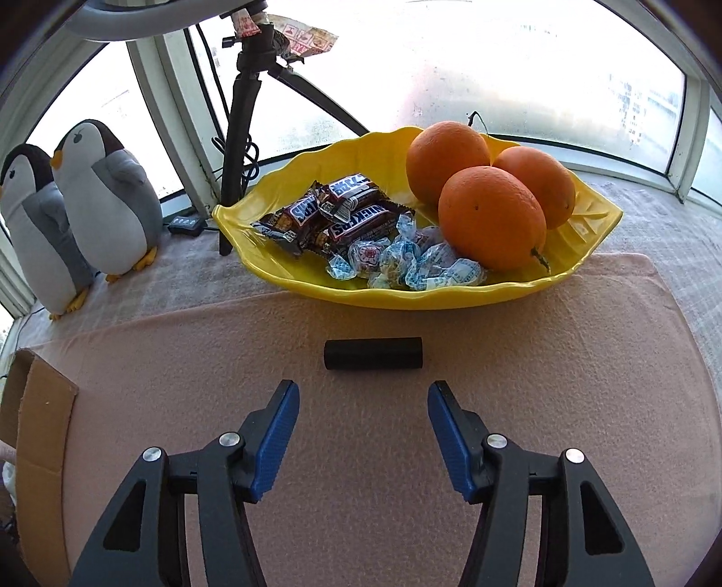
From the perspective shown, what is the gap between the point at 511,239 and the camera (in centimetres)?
13.7

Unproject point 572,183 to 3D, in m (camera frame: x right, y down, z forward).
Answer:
(0.157, -0.097, 0.146)

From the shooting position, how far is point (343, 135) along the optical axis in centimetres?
28.6

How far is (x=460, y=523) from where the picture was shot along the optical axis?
97mm

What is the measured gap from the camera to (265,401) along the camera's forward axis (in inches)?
5.80

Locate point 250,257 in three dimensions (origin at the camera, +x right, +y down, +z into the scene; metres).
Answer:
(-0.067, -0.034, 0.157)

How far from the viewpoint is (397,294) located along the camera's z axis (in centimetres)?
11.0

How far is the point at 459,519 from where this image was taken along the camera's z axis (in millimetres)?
98

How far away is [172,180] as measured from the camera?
29.2cm

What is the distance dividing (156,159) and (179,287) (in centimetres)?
21.6

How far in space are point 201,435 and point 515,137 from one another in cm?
46.7

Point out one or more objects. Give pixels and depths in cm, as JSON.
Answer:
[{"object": "small black cylinder", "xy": [373, 353], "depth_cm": 14.3}, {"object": "yellow leaf-shaped dish", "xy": [582, 258], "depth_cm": 13.7}, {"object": "black tripod", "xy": [242, 122], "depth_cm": 16.7}]

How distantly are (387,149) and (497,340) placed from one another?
0.204 m

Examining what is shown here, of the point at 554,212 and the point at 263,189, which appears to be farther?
the point at 263,189

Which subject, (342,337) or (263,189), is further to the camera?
(263,189)

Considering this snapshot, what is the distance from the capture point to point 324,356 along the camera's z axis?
147 millimetres

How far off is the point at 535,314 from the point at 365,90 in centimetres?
29.5

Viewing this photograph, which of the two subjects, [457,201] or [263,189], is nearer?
[457,201]
